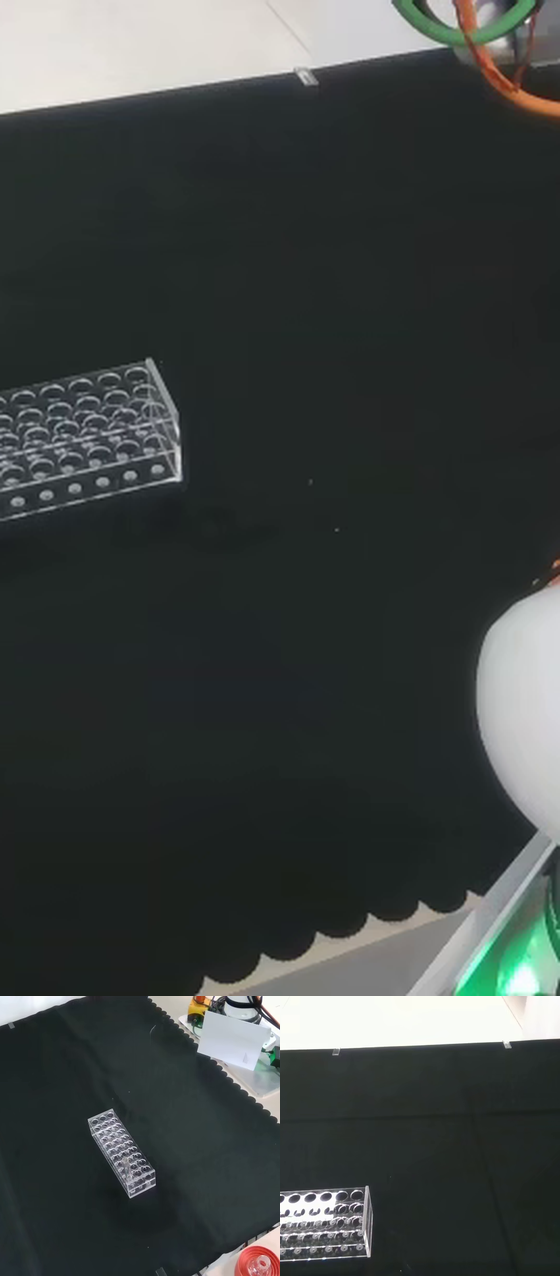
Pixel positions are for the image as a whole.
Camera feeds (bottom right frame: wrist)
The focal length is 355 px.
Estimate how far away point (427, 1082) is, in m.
0.916
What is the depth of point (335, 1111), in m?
0.829
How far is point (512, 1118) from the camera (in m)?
0.798
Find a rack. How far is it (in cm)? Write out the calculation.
Position in the image: (301, 1223)
Edges: (296, 1190), (299, 1260)
Apparent size = sqrt((299 - 296)^2 + (1260 - 1190)^2) = 70 px
Actual size ≈ 10.7 cm
Distance = focal length * actual size / apparent size = 355 * 10.7 / 70 = 54.3 cm
